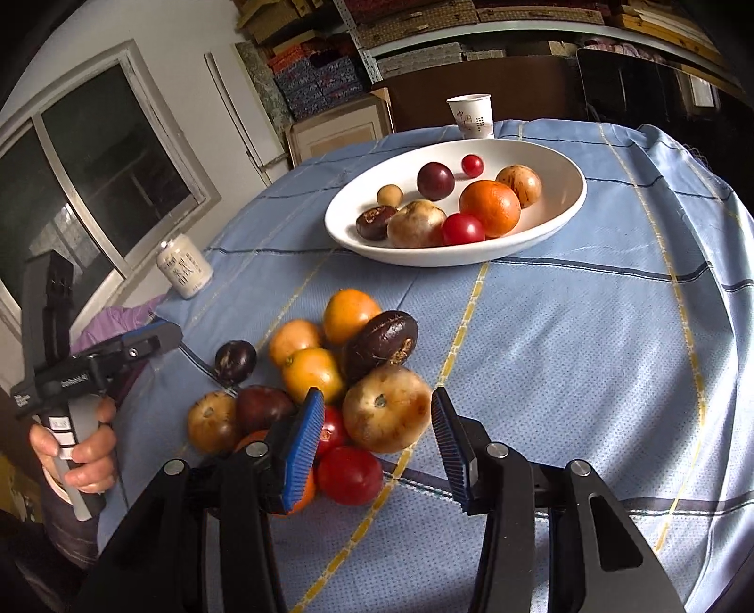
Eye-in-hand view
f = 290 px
Sweeping across the image from its right edge, which of the larger tomato at [349, 475] or the orange at [493, 203] would the gripper draw level with first?
The orange
For someone facing the camera, would it be right to tell them the orange at [493, 203] is on their right compared to the larger tomato at [349, 475]?
No
If this photo were flipped upside down, would the pale brown round fruit at [386, 409] appear below the orange at [493, 203]?
No
